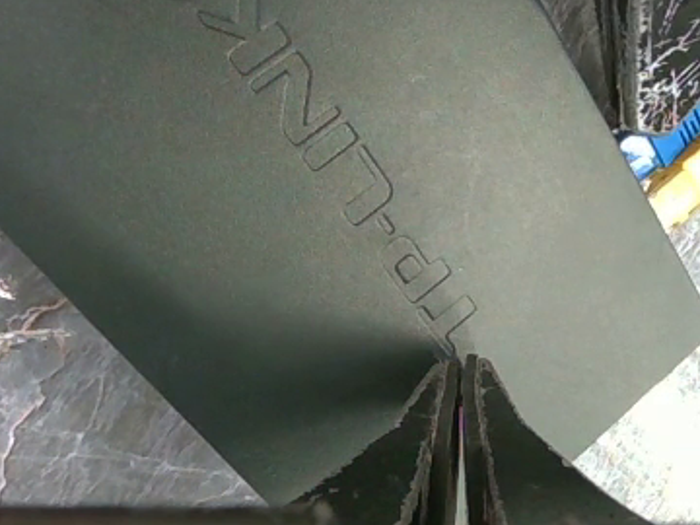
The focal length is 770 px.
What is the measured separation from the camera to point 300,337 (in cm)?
14.2

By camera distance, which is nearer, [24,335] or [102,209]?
[102,209]

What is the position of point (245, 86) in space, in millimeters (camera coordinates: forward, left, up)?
(132, 17, 29)

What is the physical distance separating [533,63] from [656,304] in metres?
0.060

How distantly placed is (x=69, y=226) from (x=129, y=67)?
0.089 ft

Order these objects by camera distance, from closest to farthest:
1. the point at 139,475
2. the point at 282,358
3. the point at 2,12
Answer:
the point at 2,12 → the point at 282,358 → the point at 139,475

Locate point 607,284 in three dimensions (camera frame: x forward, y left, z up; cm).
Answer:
(15.7, -5.5, -0.5)

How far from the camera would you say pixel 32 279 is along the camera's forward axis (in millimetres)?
154

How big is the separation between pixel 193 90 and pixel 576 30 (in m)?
0.092

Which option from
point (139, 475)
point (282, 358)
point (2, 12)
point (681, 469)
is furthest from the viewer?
point (681, 469)

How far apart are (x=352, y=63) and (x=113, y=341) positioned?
6.2 cm

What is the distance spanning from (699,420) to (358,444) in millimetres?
111

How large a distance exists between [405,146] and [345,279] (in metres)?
0.027

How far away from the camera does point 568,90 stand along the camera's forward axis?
147mm

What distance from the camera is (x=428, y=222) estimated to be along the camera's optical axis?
5.69 inches

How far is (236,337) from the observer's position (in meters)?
0.139

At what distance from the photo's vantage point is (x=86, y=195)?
0.424ft

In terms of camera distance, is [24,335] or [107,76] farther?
[24,335]

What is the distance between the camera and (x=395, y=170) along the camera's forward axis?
141 mm

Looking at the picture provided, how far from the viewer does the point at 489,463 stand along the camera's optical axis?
93mm

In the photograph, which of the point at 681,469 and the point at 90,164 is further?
the point at 681,469

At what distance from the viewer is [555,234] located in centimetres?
15.2

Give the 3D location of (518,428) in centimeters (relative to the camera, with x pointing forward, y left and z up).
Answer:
(10.7, -2.4, -2.4)
